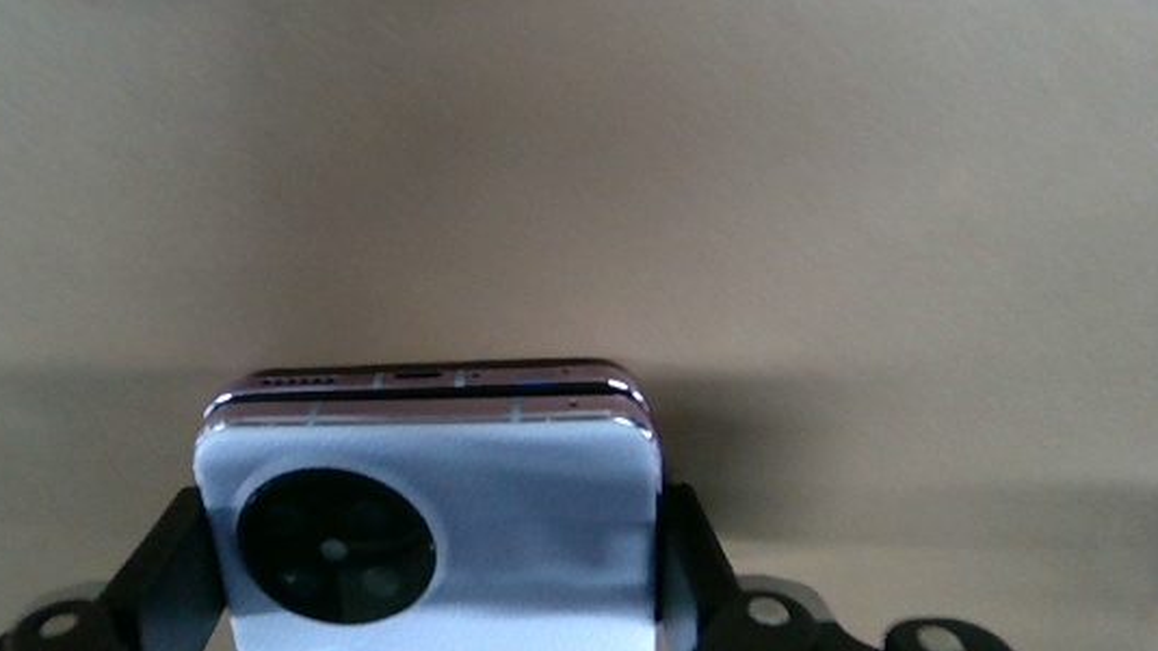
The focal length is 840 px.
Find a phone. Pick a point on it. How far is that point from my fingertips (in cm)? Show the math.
Where the fingertips would meet: pixel (439, 511), depth ≈ 16.4 cm
Phone: pixel (433, 528), depth ≈ 13.0 cm
Ahead = object depth − fingertip depth = 13.0 − 16.4 = -3.4 cm
Right of the fingertips ≈ 0.1 cm
Down from the fingertips ≈ -0.9 cm
Total distance = √(ahead² + right² + down²) = √((-3.4)² + 0.1² + (-0.9)²) = 3.5 cm
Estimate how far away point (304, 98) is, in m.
0.118
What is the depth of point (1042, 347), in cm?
12.6
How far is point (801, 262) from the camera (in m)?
0.123
